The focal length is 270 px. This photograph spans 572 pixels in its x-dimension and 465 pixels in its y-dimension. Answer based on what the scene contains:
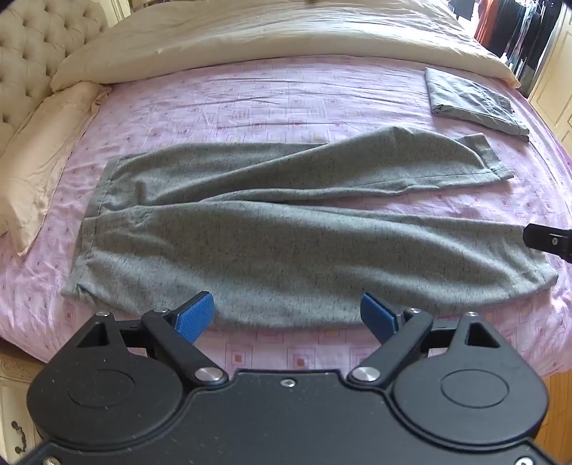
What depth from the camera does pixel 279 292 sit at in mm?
319

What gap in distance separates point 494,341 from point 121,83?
1.093 metres

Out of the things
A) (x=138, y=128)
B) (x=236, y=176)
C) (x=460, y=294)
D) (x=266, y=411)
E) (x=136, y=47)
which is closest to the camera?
(x=266, y=411)

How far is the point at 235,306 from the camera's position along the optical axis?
318 mm

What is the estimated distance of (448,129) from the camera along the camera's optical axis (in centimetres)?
41.7

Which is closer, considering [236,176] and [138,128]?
[236,176]

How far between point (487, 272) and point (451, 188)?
143 mm

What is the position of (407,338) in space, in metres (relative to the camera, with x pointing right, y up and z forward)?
(0.038, -0.033, 0.076)

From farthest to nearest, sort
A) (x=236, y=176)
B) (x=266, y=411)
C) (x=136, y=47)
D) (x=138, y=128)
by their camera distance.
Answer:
1. (x=136, y=47)
2. (x=138, y=128)
3. (x=236, y=176)
4. (x=266, y=411)

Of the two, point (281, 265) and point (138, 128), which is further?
point (138, 128)

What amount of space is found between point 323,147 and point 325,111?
0.133 meters

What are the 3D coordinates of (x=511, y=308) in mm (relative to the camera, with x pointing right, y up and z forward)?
(302, -97, 259)

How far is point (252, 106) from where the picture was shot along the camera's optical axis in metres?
0.492

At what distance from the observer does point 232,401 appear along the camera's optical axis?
0.052m

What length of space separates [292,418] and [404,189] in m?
0.370

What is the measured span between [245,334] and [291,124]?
1.167ft

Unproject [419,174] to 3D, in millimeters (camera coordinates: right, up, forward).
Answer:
(203, 97, 374)

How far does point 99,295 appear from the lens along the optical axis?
33.1 cm

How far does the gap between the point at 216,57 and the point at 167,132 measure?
1.068ft

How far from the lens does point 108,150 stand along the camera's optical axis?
51.1 cm

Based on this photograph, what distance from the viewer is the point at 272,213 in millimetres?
348

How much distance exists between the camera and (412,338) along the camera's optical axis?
0.250 feet

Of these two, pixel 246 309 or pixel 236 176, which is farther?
pixel 236 176
